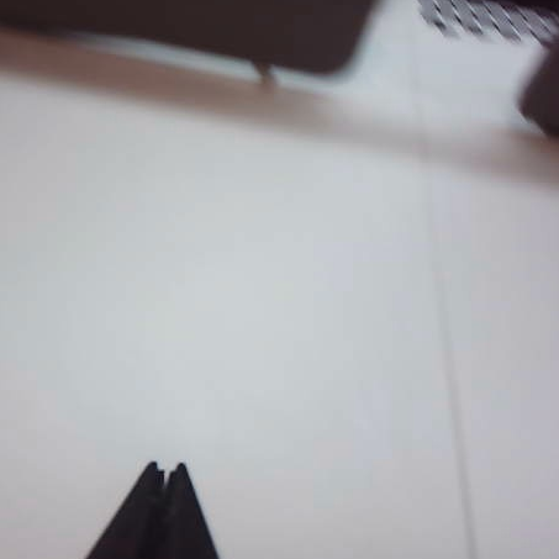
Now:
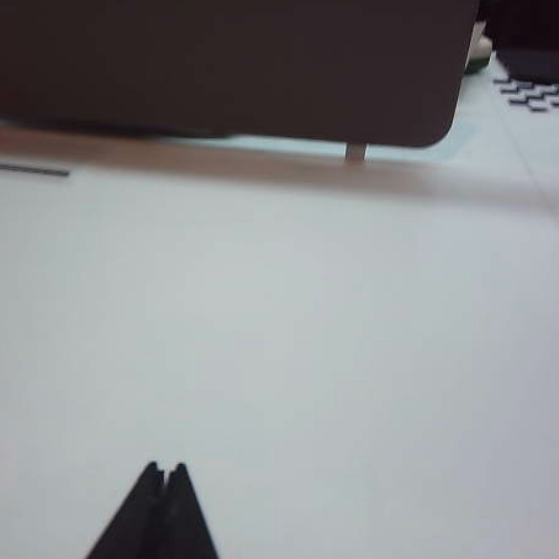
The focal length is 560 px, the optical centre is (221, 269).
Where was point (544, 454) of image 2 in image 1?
[368, 401]
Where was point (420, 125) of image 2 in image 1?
[328, 57]
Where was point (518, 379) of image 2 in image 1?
[363, 334]
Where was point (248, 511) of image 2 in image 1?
[142, 454]
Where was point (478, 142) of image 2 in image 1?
[383, 66]
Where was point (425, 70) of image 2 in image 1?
[337, 5]
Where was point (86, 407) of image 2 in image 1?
[7, 364]
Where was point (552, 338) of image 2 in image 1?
[397, 296]
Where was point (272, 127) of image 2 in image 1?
[186, 42]
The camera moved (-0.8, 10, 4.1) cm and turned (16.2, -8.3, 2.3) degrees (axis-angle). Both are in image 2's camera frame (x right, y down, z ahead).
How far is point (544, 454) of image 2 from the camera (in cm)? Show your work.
Match in image 1: (368, 401)
Lens distortion: small
Corrected for the turn = (368, 401) rotated by (-16.2, 8.3, -2.3) degrees = (493, 590)
Parallax in y = 590 - 454 = 136 px
Pixels from centre = 590 - 269 = 321 px
Depth = (focal length * move down - pixels from centre * move ahead) / parallax = (560 * 10 - 321 * 4.1) / 136 = (5600 - 1316.1) / 136 = 4283.9 / 136 = 31.5 cm
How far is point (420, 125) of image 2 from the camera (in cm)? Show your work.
Match in image 1: (328, 57)
Lens distortion: small
Corrected for the turn = (328, 57) rotated by (-16.2, 8.3, -2.3) degrees = (400, 215)
Parallax in y = 215 - 125 = 90 px
Pixels from centre = 215 - 269 = -54 px
Depth = (focal length * move down - pixels from centre * move ahead) / parallax = (560 * 10 - (-54) * 4.1) / 90 = (5600 - (-221.4)) / 90 = 5821.4 / 90 = 64.7 cm
